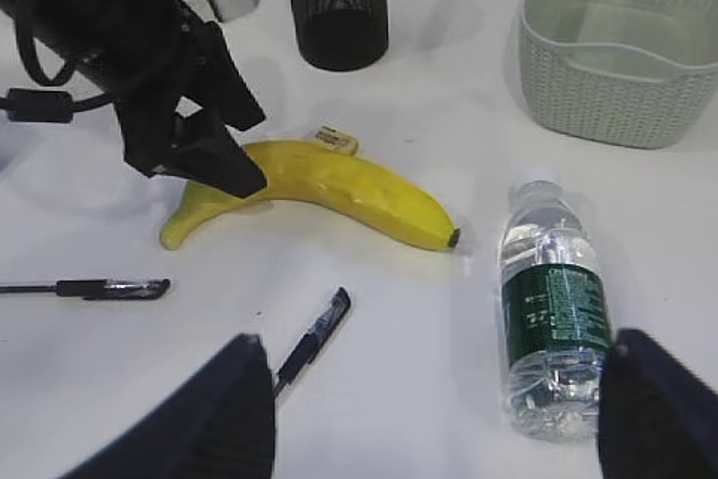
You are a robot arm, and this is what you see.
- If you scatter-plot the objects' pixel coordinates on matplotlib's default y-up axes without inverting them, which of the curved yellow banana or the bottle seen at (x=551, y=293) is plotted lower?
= the curved yellow banana
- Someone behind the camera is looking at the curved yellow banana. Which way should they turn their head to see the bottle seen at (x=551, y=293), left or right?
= right
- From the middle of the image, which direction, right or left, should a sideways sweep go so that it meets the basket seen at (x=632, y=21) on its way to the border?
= right
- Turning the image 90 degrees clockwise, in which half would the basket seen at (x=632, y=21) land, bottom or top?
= bottom
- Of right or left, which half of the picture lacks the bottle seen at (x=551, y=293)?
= left
